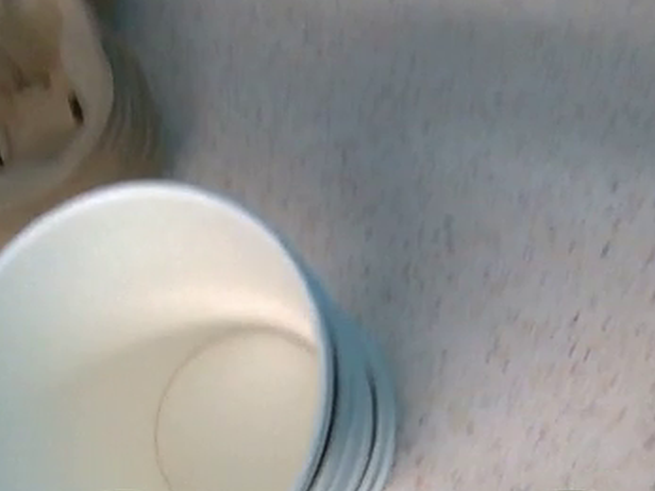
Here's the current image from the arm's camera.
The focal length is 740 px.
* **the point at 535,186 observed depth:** 34.9 centimeters
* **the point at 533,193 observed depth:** 34.8 centimeters
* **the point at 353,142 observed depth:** 37.7 centimeters
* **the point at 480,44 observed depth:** 38.0 centimeters
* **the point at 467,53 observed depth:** 38.0 centimeters
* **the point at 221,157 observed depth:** 39.0 centimeters
